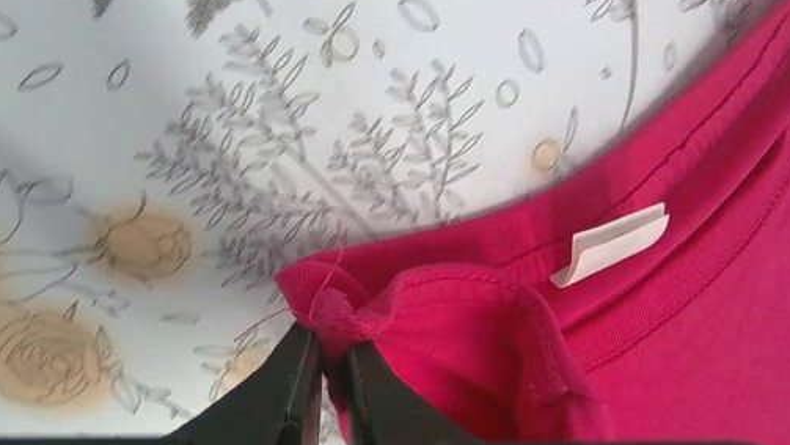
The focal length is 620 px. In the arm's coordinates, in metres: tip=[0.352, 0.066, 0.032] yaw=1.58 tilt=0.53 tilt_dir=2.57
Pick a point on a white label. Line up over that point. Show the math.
White label: pixel (600, 247)
Where the gripper would land: (329, 336)
Offset right in the image ~ 0.083 m
Offset up in the image ~ 0.009 m
Image right, in the arm's axes = (cos(yaw), sin(yaw)) = (cos(1.58), sin(1.58)) = (-0.009, 1.000)
Image up, in the arm's axes = (-sin(yaw), cos(yaw)) = (-1.000, -0.009)
Move = offset right * image right + offset up * image up = 0.083 * (-0.009, 1.000) + 0.009 * (-1.000, -0.009) = (-0.010, 0.083) m
Target = tip + move = (0.352, 0.066) + (-0.010, 0.083) = (0.342, 0.149) m
Distance to move = sqrt((-0.010)**2 + 0.083**2) = 0.084 m
Lined up to begin with (within 0.02 m)? 0.084 >= 0.02, so no
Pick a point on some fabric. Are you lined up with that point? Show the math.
Fabric: pixel (712, 335)
Where the gripper would land: (329, 336)
Offset right in the image ~ 0.154 m
Offset up in the image ~ -0.040 m
Image right, in the arm's axes = (cos(yaw), sin(yaw)) = (cos(1.58), sin(1.58)) = (-0.009, 1.000)
Image up, in the arm's axes = (-sin(yaw), cos(yaw)) = (-1.000, -0.009)
Move = offset right * image right + offset up * image up = 0.154 * (-0.009, 1.000) + (-0.040) * (-1.000, -0.009) = (0.039, 0.154) m
Target = tip + move = (0.352, 0.066) + (0.039, 0.154) = (0.391, 0.220) m
Distance to move = sqrt(0.039**2 + 0.154**2) = 0.159 m
Lined up (within 0.02 m)? 0.159 >= 0.02, so no
